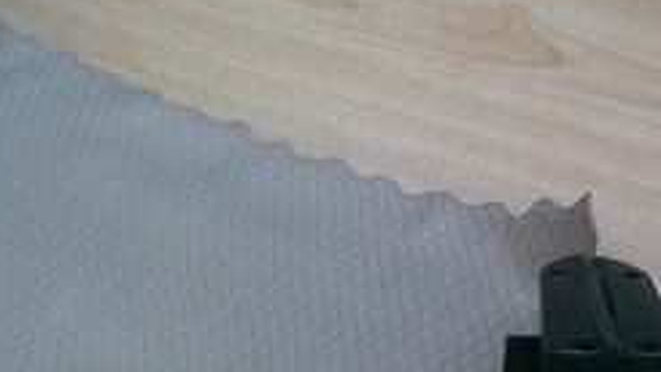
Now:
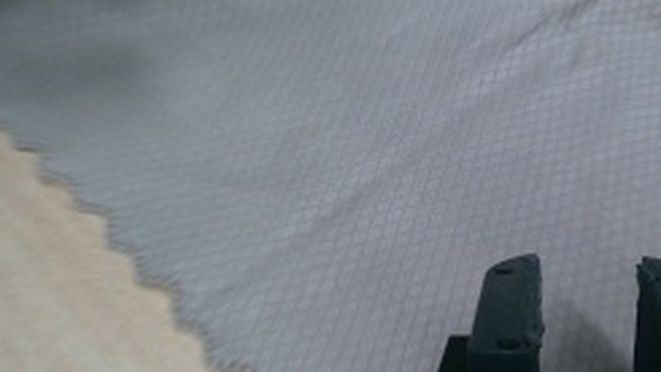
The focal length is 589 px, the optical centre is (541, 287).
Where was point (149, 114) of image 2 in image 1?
out of view
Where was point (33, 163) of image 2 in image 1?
out of view
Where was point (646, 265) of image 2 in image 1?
on the gripper
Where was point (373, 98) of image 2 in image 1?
out of view
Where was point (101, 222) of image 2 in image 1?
out of view
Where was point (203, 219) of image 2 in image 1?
out of view
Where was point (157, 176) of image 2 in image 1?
out of view
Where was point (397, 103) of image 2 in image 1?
out of view
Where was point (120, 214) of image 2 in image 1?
out of view
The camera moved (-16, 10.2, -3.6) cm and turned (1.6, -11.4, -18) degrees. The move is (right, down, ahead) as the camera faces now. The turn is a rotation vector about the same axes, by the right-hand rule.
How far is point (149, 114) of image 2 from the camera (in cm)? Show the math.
Match in image 1: out of view, so can't triangulate
Depth ≈ 14.5 cm
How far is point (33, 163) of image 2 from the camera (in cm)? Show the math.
Match in image 1: out of view, so can't triangulate
Depth ≈ 13.8 cm
